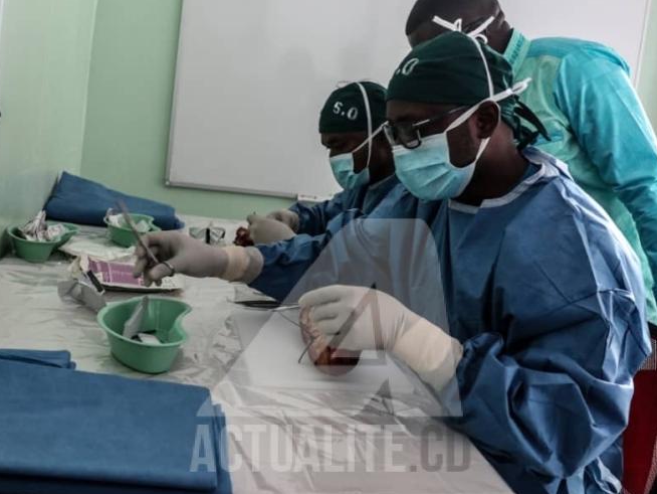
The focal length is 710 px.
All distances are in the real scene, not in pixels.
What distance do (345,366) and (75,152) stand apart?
1.77 metres

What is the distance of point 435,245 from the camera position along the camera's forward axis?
1.20 m

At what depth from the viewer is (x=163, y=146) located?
2645mm

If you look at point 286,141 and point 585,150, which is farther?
point 286,141

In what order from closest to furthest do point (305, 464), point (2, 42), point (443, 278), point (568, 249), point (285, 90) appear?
point (305, 464) < point (568, 249) < point (443, 278) < point (2, 42) < point (285, 90)

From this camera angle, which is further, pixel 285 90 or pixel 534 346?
pixel 285 90

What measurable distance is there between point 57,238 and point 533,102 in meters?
1.11

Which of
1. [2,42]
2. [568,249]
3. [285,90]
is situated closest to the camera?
[568,249]

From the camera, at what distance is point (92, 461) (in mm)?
674

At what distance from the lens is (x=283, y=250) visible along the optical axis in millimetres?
1457

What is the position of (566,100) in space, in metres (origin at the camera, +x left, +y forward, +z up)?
(-0.51, 1.55, 0.32)

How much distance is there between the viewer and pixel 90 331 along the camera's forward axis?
1.13m

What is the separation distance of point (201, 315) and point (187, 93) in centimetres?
151

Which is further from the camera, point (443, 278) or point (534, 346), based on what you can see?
point (443, 278)

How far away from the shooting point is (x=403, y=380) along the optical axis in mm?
1082

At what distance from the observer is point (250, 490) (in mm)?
732

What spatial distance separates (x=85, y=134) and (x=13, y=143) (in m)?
1.09

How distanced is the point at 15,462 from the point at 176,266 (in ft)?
2.15

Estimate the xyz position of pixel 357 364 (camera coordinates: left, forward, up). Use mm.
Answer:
(-44, 1101, -181)

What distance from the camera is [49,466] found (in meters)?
0.65

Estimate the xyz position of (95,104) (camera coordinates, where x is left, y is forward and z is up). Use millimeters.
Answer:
(848, 2575, 520)

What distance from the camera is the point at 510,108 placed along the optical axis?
42.4 inches

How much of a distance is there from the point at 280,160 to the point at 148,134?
50 centimetres
